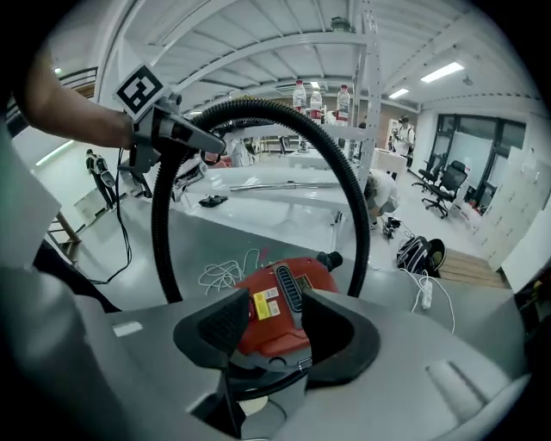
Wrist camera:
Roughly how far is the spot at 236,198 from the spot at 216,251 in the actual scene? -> Best guess: 41.6 inches.
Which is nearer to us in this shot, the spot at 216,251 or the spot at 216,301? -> The spot at 216,301, it seems.
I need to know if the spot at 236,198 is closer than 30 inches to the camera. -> No.
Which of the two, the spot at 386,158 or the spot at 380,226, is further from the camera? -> The more distant is the spot at 386,158.
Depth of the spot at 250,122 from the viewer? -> The depth is 23.0 inches.
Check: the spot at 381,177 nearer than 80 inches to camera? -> Yes.
